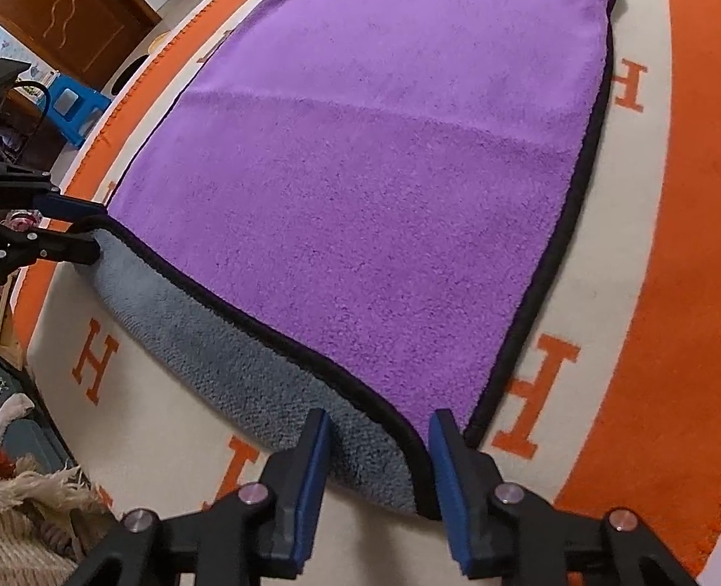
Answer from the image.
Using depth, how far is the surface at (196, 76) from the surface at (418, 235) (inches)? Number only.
10

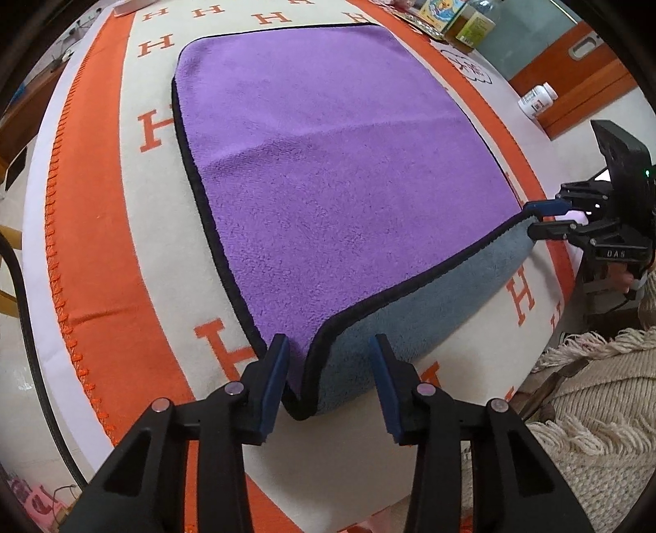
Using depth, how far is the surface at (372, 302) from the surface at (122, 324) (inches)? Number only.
6

